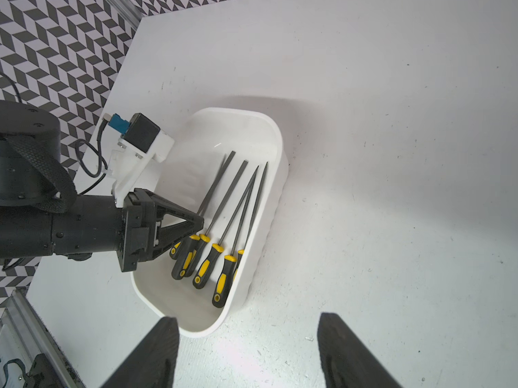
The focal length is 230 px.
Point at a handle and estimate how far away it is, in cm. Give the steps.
Pixel: (203, 273)
Edge pixels: (196, 287), (219, 245)
Size in pixels = sqrt((219 - 196)^2 + (287 - 245)^2) = 48 px
Real size ≈ 5.9 cm
Depth = focal length * real size / size in pixels = 230 * 5.9 / 48 = 28.3 cm
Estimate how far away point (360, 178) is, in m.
0.258
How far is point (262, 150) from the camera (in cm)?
32.0
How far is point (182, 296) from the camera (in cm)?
29.5
